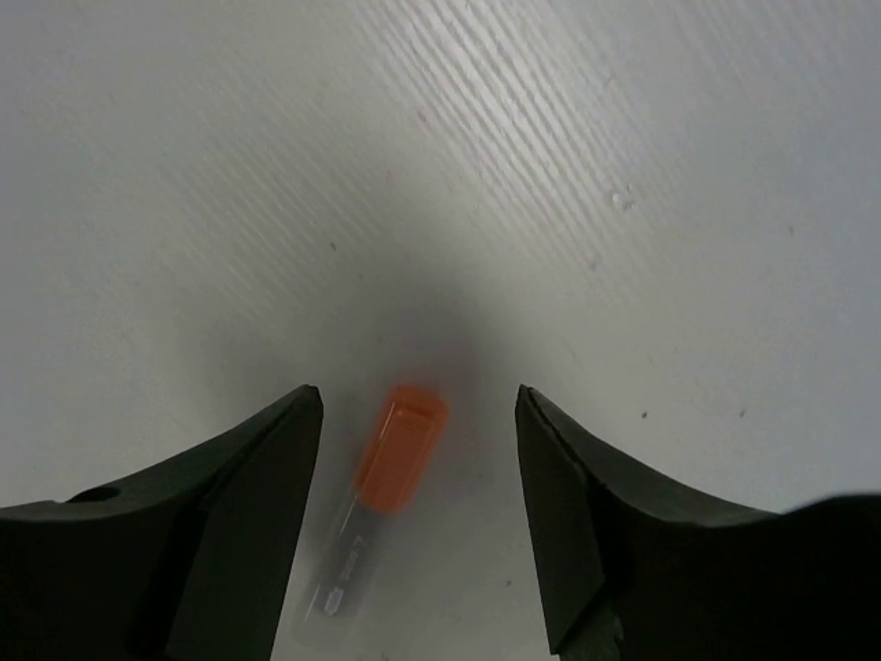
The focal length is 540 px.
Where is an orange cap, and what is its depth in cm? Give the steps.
Position in the image: (395, 457)
Edges: (373, 508), (426, 390)
Size in the image = sqrt((426 - 373)^2 + (508 - 390)^2) = 129 px
True size: about 4.7 cm
Depth = focal length * true size / size in the image = 540 * 4.7 / 129 = 19.7 cm
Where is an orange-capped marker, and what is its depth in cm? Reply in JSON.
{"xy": [410, 423], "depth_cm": 18.8}
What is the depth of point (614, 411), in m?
0.202
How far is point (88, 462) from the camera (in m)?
0.211
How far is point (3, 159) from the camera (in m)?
0.181
